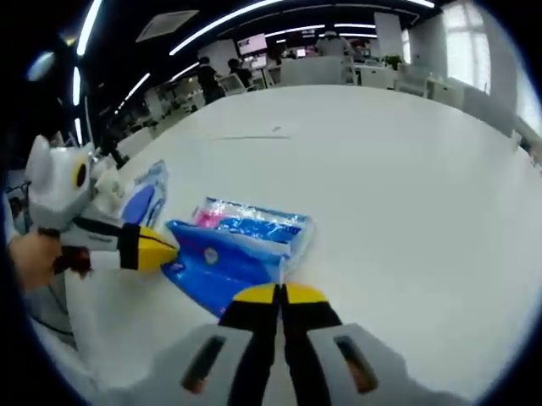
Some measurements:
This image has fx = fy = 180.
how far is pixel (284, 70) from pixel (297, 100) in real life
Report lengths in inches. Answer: 30.7 inches.
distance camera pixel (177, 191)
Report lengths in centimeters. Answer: 25.9 centimeters.
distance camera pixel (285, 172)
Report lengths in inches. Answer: 8.9 inches.
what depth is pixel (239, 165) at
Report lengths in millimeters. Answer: 267 millimeters.
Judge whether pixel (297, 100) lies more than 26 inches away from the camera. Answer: No.
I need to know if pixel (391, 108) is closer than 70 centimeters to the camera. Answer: Yes.
